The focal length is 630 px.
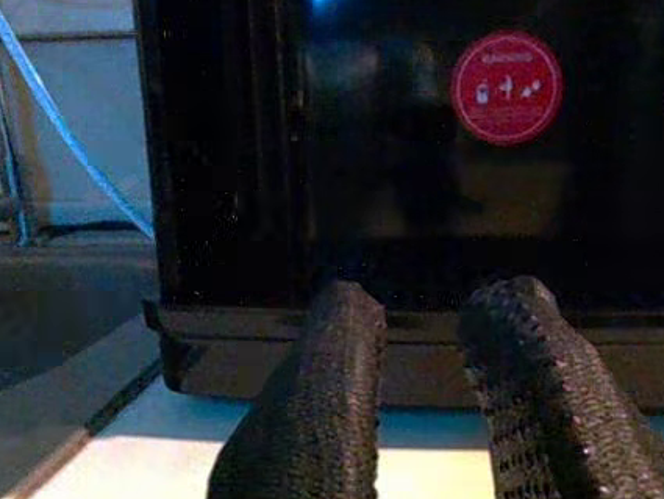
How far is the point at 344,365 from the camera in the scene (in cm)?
7.4

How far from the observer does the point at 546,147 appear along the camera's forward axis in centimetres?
29.7

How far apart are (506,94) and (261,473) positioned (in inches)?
10.48

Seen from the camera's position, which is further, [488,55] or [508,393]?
[488,55]

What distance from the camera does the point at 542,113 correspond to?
0.293 metres

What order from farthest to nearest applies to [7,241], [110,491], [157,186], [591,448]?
1. [7,241]
2. [157,186]
3. [110,491]
4. [591,448]

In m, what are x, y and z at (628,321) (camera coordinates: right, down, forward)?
(0.103, 0.025, 0.211)

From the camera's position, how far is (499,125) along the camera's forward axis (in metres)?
0.299

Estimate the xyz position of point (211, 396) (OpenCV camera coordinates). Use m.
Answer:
(-0.046, 0.057, 0.248)

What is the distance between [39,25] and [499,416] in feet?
2.001

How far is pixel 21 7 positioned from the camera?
0.591 m

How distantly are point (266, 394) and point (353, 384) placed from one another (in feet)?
0.033

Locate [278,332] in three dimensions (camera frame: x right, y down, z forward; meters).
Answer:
(-0.019, 0.030, 0.234)

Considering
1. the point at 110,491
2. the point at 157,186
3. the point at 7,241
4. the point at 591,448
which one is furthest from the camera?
the point at 7,241

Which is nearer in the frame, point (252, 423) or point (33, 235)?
point (252, 423)

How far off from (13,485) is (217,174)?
0.476 feet

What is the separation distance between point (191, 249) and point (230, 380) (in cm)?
5.8

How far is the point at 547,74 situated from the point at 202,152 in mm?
161

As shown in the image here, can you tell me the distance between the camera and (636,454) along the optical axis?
0.196 ft

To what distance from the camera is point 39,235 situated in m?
0.614

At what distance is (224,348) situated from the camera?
24.0 centimetres

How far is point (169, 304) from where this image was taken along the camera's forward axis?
24.5 cm
